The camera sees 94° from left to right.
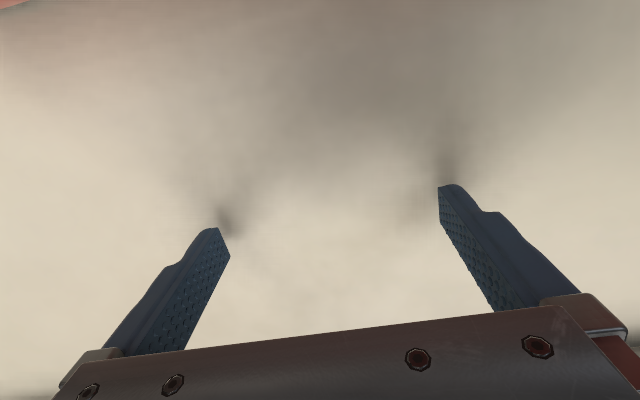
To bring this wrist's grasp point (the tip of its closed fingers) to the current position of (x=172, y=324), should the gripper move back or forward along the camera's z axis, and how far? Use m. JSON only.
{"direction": "back", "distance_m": 0.044}

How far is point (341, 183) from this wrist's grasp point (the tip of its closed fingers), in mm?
22

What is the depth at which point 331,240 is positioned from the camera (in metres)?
0.17

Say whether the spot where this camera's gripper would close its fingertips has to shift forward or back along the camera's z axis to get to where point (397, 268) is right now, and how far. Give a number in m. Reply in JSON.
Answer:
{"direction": "forward", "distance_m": 0.025}

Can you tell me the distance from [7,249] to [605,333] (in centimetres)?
28.0

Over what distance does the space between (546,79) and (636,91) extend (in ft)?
0.13

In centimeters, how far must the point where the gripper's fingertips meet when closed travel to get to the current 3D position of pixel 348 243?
2.6

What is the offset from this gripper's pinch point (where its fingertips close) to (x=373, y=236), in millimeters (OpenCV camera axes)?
(27, 8, 15)

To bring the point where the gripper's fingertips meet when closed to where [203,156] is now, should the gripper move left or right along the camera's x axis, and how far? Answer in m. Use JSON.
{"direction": "left", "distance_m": 0.062}

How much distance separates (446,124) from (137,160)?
15.4cm

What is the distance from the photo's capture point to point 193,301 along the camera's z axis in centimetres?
12.5

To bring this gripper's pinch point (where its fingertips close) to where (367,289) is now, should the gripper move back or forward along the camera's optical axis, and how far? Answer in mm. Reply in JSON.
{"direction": "forward", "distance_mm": 33}

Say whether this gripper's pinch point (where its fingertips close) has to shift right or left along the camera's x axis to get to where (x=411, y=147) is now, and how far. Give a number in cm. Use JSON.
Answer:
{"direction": "right", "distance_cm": 4.1}

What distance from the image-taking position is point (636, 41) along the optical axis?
0.402ft

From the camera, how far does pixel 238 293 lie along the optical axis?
0.633ft

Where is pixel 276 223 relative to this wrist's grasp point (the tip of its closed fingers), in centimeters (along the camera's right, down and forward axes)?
(-2.7, 0.1, 1.4)

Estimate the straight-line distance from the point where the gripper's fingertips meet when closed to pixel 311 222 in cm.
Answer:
1.5

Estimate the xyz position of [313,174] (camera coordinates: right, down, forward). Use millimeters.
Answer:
(-3, -13, 154)

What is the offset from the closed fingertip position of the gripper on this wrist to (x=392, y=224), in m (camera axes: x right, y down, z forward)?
(0.037, 0.001, 0.011)

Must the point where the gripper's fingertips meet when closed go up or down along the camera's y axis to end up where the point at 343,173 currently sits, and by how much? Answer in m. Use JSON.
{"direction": "up", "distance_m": 0.026}
